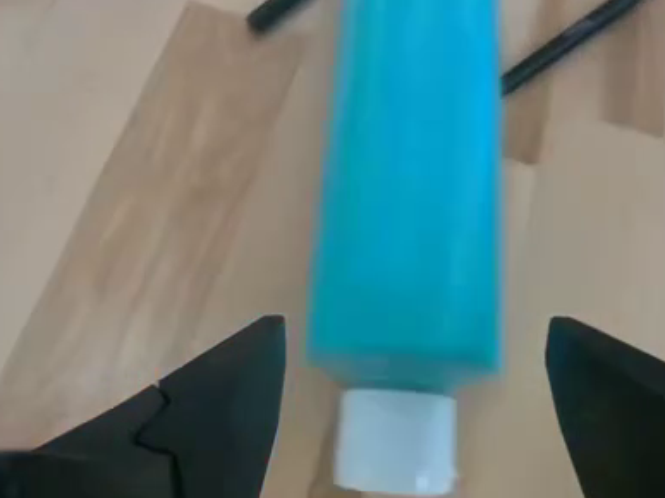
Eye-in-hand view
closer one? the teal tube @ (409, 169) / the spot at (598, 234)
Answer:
teal tube @ (409, 169)
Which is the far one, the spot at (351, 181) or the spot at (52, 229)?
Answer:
spot at (52, 229)
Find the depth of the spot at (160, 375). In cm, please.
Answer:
16.0
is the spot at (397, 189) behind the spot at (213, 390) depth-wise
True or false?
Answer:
True
